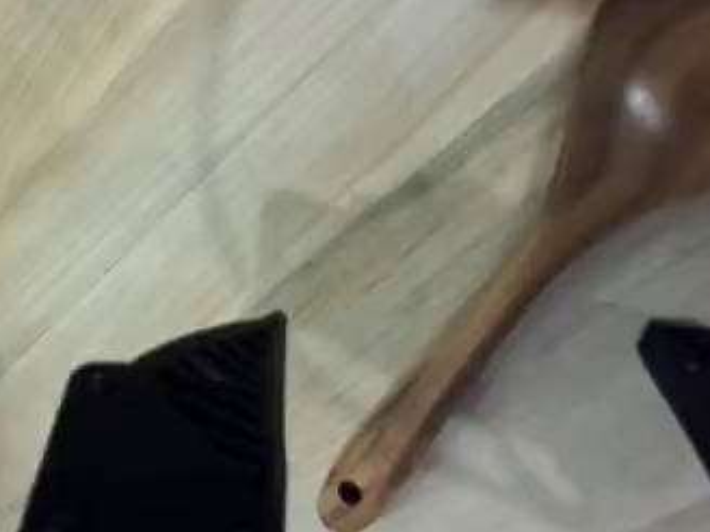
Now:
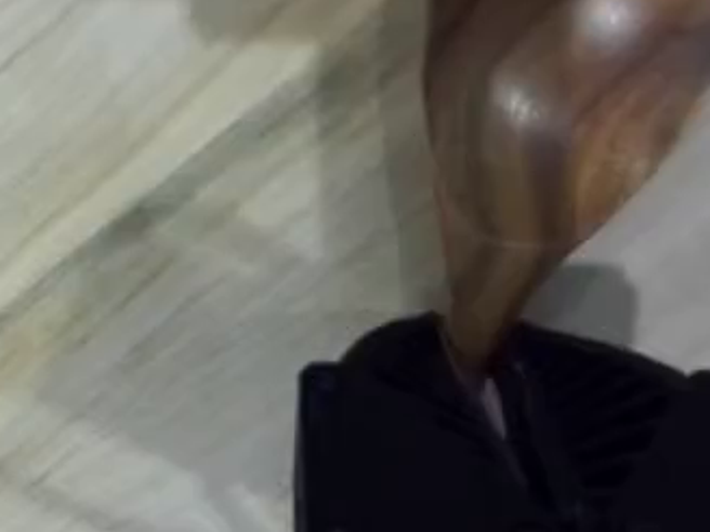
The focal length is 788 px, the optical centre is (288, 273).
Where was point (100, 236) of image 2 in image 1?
[387, 199]
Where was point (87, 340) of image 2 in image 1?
[374, 284]
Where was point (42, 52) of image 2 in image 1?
[346, 53]
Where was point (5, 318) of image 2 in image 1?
[312, 265]
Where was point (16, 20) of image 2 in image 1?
[328, 29]
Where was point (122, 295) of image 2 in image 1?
[403, 247]
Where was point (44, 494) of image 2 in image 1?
[336, 410]
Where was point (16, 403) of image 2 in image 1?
[317, 333]
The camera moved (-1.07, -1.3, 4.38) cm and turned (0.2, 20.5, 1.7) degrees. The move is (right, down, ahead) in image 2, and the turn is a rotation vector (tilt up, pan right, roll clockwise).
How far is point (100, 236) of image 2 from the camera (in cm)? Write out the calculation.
Same point in image 1: (387, 199)
Lens distortion: small
Corrected for the turn = (387, 199) rotated by (-0.2, -20.5, -1.7) degrees = (99, 202)
Parallax in y = 202 − 236 = -34 px
Pixels from centre = 202 − 273 = -71 px
Depth = (focal length × move down − pixels from centre × move ahead) ÷ parallax = (788 × (-1.3) − (-71) × 4.38) ÷ (-34) = (-1024.4 − (-310.98)) ÷ (-34) = -713.42 ÷ (-34) = 21.0 cm
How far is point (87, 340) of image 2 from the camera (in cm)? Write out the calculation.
Same point in image 1: (374, 284)
Lens distortion: small
Corrected for the turn = (374, 284) rotated by (-0.2, -20.5, -1.7) degrees = (88, 289)
Parallax in y = 289 − 340 = -51 px
Pixels from centre = 289 − 273 = 16 px
Depth = (focal length × move down − pixels from centre × move ahead) ÷ parallax = (788 × (-1.3) − 16 × 4.38) ÷ (-51) = (-1024.4 − 70.08) ÷ (-51) = -1094.48 ÷ (-51) = 21.5 cm
